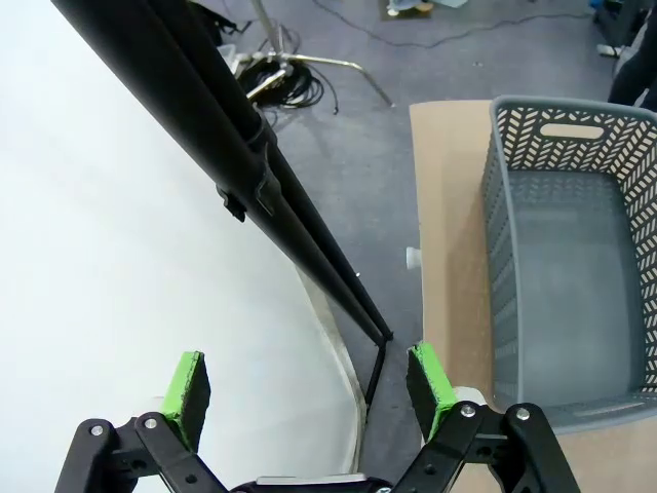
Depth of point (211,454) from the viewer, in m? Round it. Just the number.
0.37
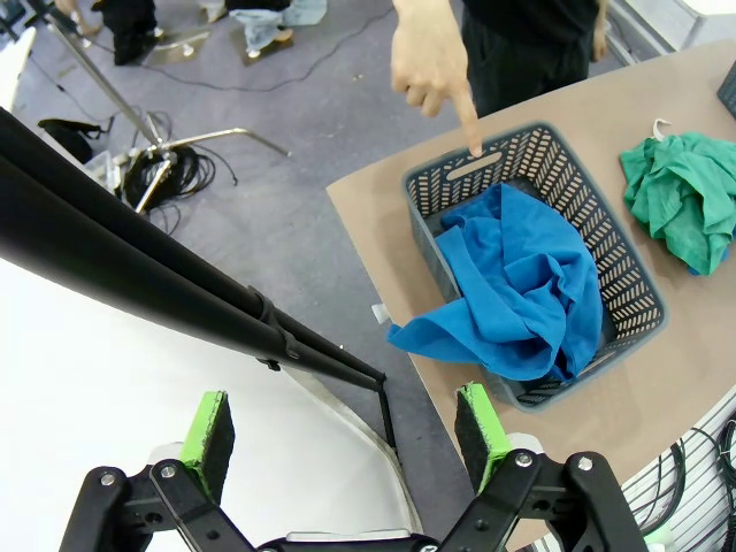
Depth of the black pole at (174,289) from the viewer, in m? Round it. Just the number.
0.17
